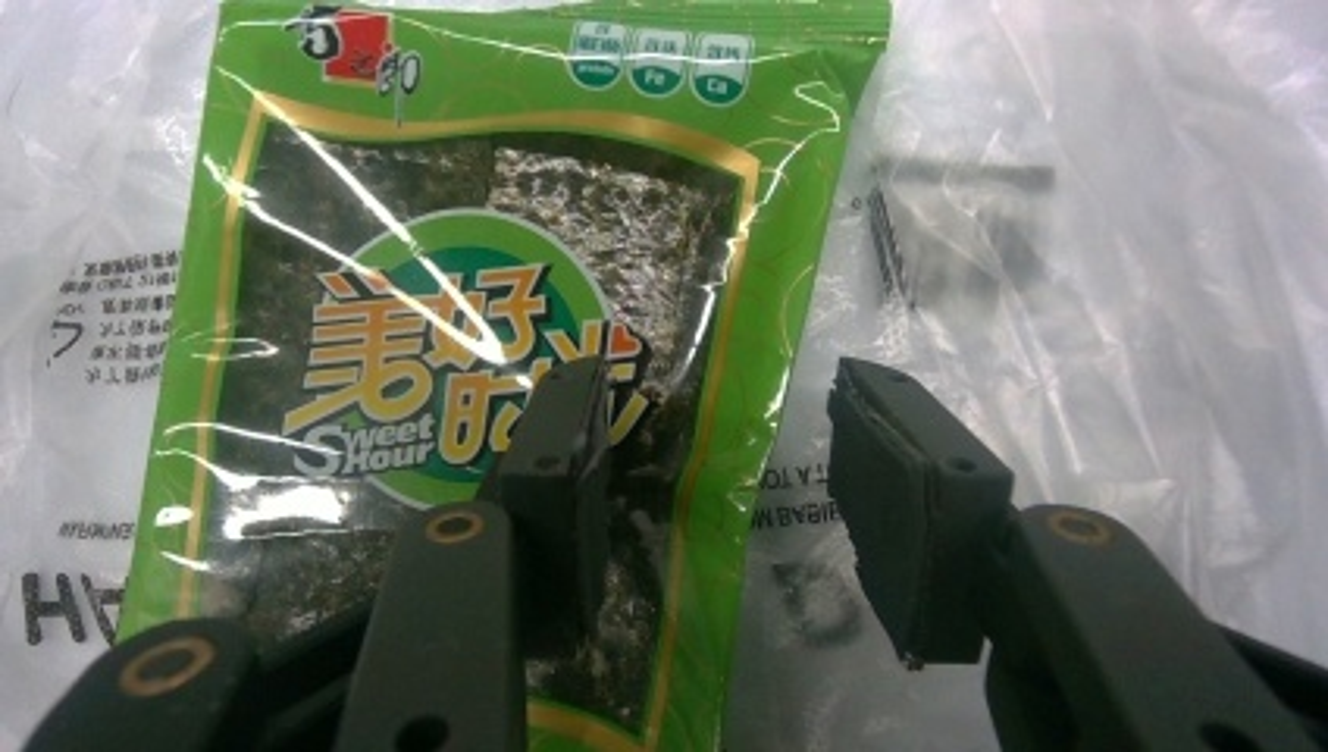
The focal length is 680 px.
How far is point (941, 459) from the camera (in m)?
0.071
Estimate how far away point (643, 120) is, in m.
0.106
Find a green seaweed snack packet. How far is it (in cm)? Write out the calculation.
Position in the image: (515, 192)
Endpoints: (181, 288), (781, 385)
Size in pixels = √((781 - 181)² + (385 - 288)²) = 608 px
True size ≈ 10.0 cm
Distance from the camera = focal length · true size / size in pixels = 680 · 10.0 / 608 = 11.2 cm
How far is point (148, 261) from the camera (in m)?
0.144
